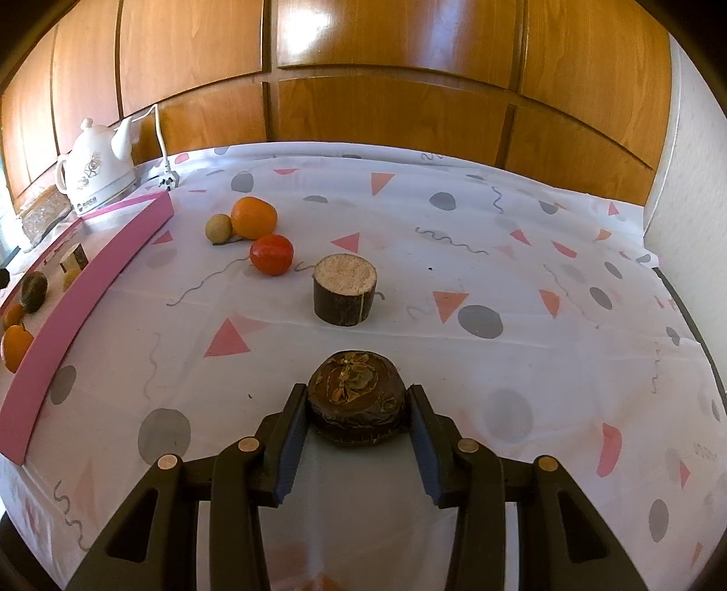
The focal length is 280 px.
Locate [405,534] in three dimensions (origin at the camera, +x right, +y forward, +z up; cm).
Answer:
(1.8, 7.9, -8.0)

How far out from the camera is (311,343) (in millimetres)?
144

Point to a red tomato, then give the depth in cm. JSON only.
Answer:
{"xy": [271, 254], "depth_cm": 17.4}

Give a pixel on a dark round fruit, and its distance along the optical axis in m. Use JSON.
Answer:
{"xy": [357, 395], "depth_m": 0.102}

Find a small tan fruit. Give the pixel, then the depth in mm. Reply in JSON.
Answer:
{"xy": [219, 228], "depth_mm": 202}

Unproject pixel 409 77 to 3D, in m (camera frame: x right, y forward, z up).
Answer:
(0.077, 0.294, 0.351)

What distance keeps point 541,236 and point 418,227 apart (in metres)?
0.150

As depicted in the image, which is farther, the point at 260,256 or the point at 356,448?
the point at 260,256

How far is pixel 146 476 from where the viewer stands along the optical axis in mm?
53

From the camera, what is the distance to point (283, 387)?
124mm

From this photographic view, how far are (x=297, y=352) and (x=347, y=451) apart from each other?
57mm

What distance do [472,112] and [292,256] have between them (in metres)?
0.371

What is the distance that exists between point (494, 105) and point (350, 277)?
39.8 cm

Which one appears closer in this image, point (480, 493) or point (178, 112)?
point (480, 493)

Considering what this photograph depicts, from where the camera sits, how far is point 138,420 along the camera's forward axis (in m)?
0.098

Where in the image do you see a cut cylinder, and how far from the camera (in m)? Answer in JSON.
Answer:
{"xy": [345, 288], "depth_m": 0.142}

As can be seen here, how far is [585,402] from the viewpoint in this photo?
0.382 feet

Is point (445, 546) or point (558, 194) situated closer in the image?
point (445, 546)

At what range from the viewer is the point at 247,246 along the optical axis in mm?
209

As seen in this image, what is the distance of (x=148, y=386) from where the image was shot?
113mm

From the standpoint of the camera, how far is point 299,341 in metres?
0.145
